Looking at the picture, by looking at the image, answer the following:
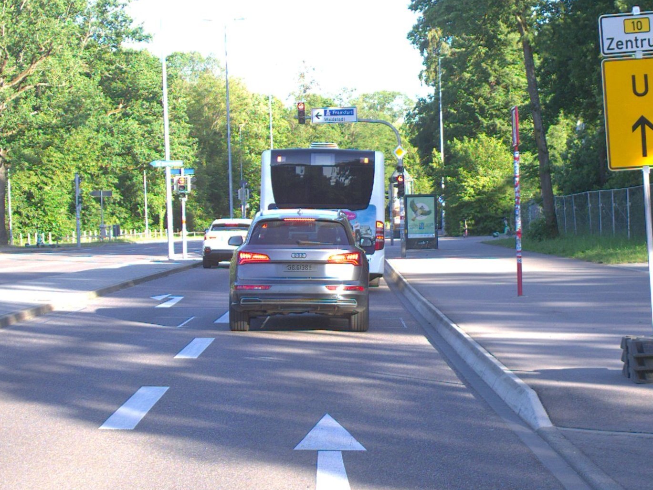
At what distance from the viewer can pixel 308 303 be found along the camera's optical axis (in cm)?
2102

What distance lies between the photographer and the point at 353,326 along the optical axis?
2289 centimetres

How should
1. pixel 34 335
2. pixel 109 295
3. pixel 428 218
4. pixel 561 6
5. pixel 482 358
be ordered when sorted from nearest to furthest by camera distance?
pixel 482 358 → pixel 34 335 → pixel 109 295 → pixel 561 6 → pixel 428 218

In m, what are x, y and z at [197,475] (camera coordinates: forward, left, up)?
(9.80, 0.77, -1.37)

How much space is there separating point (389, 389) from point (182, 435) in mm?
3613

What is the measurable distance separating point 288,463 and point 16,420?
9.23 ft

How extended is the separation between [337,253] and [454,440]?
9.88 meters

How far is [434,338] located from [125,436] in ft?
31.7

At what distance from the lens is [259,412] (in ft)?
42.2

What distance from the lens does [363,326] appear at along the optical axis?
21840 millimetres

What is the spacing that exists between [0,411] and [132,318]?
36.2 ft

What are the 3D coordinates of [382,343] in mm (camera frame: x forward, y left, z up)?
(19805, -672, -1186)

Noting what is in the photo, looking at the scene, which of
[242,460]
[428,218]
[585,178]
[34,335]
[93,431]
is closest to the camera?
[242,460]

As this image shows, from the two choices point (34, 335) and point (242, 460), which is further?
point (34, 335)

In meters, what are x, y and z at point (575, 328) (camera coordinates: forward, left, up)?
(19.19, -2.93, -0.97)

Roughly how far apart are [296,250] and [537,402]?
8785mm

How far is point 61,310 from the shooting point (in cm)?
2618

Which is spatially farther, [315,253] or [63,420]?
[315,253]

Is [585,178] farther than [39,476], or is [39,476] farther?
[585,178]

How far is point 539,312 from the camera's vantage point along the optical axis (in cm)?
2219

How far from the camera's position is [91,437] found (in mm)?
11315

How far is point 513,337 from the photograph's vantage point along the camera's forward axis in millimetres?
18162

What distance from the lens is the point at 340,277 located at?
21.2 meters
